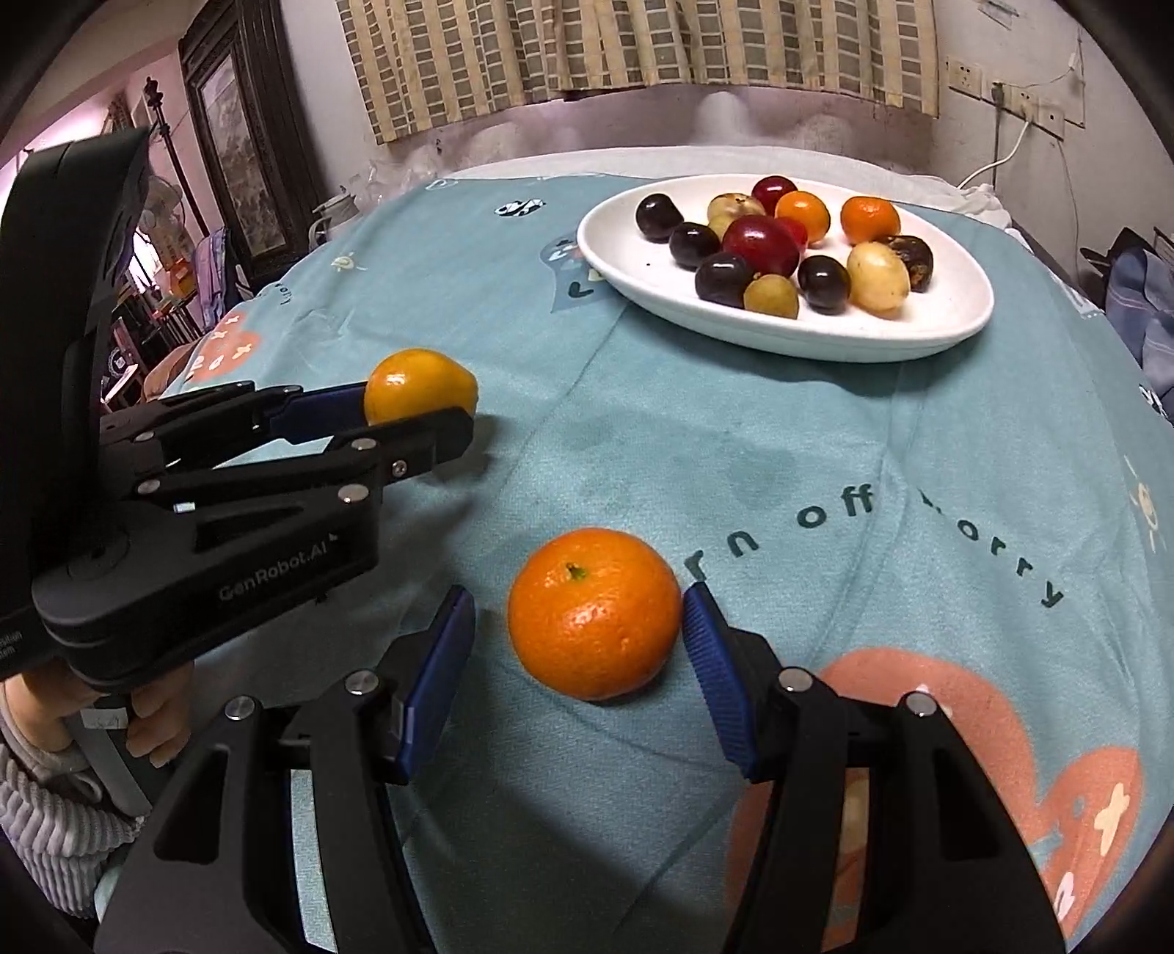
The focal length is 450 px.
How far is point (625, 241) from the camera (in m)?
0.267
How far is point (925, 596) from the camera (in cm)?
10.3
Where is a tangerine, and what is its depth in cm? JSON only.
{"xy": [594, 613], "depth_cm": 9.7}
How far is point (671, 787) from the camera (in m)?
0.091
